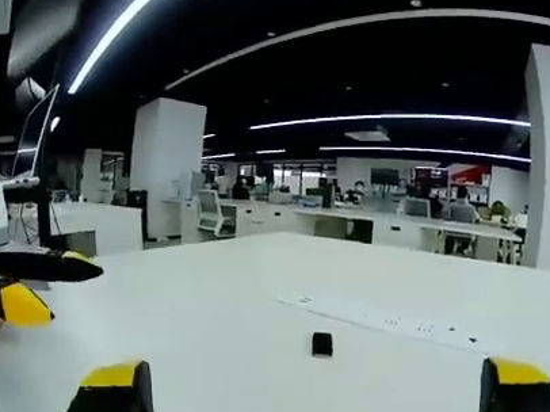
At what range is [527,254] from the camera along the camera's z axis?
1.751 meters

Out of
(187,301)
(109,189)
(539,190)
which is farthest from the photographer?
(109,189)

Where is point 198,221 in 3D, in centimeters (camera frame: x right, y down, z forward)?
(-103.1, 19.0, 375.3)

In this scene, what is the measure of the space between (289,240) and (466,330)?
757 mm

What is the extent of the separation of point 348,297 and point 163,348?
29.3cm

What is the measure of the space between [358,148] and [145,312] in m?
4.804

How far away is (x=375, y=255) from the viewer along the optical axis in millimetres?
797

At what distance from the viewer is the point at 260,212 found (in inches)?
123.70

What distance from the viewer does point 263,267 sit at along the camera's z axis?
60.6 centimetres

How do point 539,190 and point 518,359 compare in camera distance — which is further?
point 539,190

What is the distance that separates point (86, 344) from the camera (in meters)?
0.223

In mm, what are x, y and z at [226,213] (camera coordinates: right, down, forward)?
(-625, 88, 3686)

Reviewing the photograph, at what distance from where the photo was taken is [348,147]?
4.769 metres

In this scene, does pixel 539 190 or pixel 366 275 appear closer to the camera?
pixel 366 275

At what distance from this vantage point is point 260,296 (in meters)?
0.418

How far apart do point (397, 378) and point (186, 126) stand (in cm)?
537.8

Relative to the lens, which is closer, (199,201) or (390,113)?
(199,201)

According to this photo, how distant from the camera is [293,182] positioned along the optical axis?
16.786 feet

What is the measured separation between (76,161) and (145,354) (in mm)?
6101

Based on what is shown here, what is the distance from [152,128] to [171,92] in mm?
723

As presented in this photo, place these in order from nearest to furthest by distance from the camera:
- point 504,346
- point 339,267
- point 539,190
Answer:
1. point 504,346
2. point 339,267
3. point 539,190

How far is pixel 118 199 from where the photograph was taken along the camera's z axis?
495.1cm

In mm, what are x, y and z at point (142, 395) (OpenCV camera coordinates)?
(-50, 64, 77)
